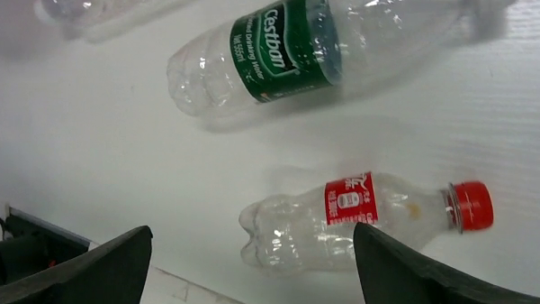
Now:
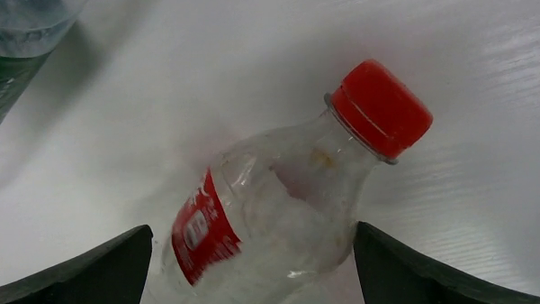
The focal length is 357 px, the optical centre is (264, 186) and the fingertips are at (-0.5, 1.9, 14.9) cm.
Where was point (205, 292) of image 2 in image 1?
[332, 232]
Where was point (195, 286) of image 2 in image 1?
[330, 225]
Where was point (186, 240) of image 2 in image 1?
[338, 201]
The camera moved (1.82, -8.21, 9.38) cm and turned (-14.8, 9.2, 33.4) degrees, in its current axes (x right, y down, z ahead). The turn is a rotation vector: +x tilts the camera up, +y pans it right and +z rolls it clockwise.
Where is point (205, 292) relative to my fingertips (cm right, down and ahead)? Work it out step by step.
Same point in image 1: (332, 232)
Lens distortion: small
With the camera's turn undone = (332, 232) rotated by (14.8, -9.2, -33.4) degrees = (265, 116)
Shift in y = 116 − 292 = -176 px
Pixels from centre = 116 − 186 = -70 px
Depth = (focal length × move down − pixels from centre × move ahead) ÷ shift = (357 × (-8.21) − (-70) × 9.38) ÷ (-176) = (-2930.97 − (-656.6)) ÷ (-176) = -2274.37 ÷ (-176) = 12.9 cm
Right of the camera = (x − centre x) × depth ÷ focal length = (205 − 264) × 12.9 ÷ 357 = -2.1 cm
Down from the camera = (y − centre y) × depth ÷ focal length = (292 − 186) × 12.9 ÷ 357 = 3.8 cm
Offset = (right, down, depth) − fingertips = (-2.1, 3.8, 12.9) − (-0.5, 1.9, 14.9) = (-1.6, 1.9, -2.0) cm
Between the fingers? maybe
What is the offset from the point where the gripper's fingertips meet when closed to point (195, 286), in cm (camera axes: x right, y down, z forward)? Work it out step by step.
Same point in image 1: (330, 225)
Lens distortion: small
With the camera's turn undone = (330, 225) rotated by (14.8, -9.2, -33.4) degrees = (260, 111)
Shift in y = 111 − 286 = -175 px
Pixels from centre = 111 − 186 = -75 px
Depth = (focal length × move down − pixels from centre × move ahead) ÷ shift = (357 × (-8.21) − (-75) × 9.38) ÷ (-175) = (-2930.97 − (-703.5)) ÷ (-175) = -2227.47 ÷ (-175) = 12.7 cm
Right of the camera = (x − centre x) × depth ÷ focal length = (195 − 264) × 12.7 ÷ 357 = -2.5 cm
Down from the camera = (y − centre y) × depth ÷ focal length = (286 − 186) × 12.7 ÷ 357 = 3.6 cm
Offset = (right, down, depth) − fingertips = (-2.5, 3.6, 12.7) − (-0.5, 1.9, 14.9) = (-2.0, 1.7, -2.2) cm
Between the fingers? maybe
